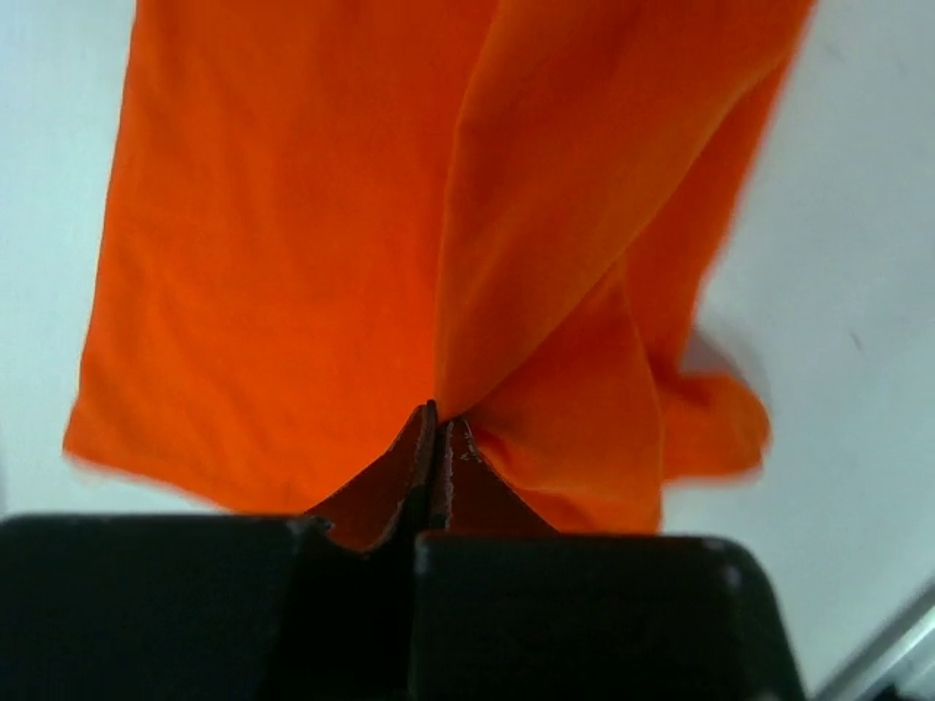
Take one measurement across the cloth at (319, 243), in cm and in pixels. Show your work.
Actual size ≈ 23.4 cm
Endpoints: (104, 231), (707, 266)
Size in pixels = √((707 − 104)² + (266 − 231)²) = 604 px
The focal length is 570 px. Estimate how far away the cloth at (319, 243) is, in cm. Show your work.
Distance from the camera = focal length × actual size / size in pixels = 570 × 23.4 / 604 = 22.1 cm
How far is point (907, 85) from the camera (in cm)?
18.6
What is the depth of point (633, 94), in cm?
18.2
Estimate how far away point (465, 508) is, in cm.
8.3
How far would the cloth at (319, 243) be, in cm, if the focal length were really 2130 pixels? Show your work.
Distance from the camera = focal length × actual size / size in pixels = 2130 × 23.4 / 604 = 82.5 cm
